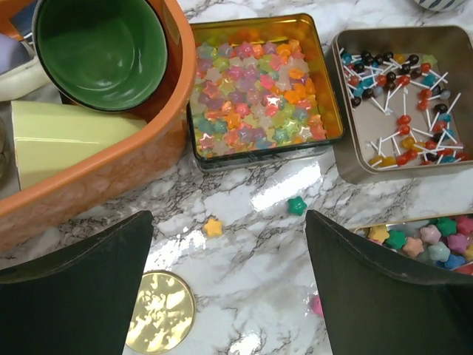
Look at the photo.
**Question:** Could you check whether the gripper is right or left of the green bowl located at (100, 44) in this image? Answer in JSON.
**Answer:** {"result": "right"}

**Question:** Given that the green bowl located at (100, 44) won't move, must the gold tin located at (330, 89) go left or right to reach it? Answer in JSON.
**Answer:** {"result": "left"}

